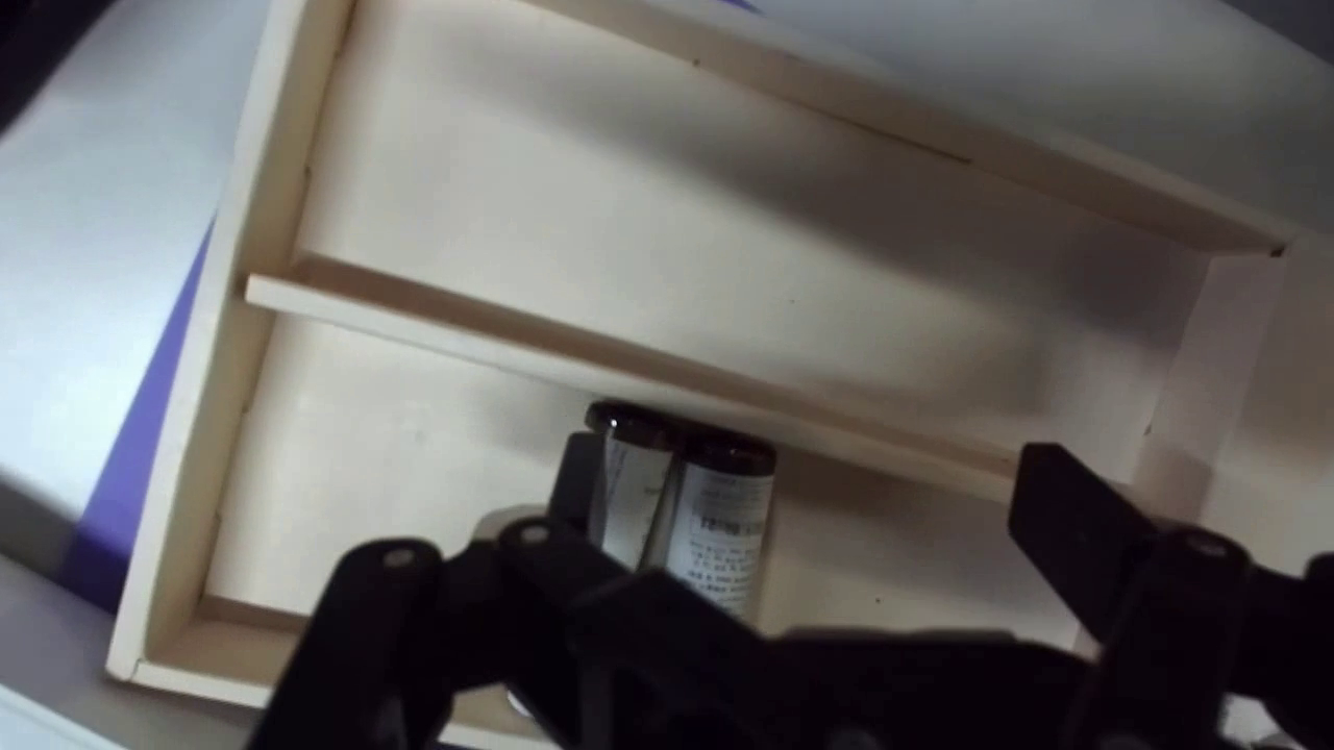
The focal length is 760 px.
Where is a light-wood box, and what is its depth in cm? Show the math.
Location: (581, 199)
Edge pixels: (182, 353), (1255, 353)
Span in the image = 1255 - 182 = 1073 px
Real span: about 26.3 cm
Depth = focal length * real span / span in the image = 760 * 26.3 / 1073 = 18.6 cm
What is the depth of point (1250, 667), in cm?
11.5
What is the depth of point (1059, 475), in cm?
14.3
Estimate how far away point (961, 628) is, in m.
0.224
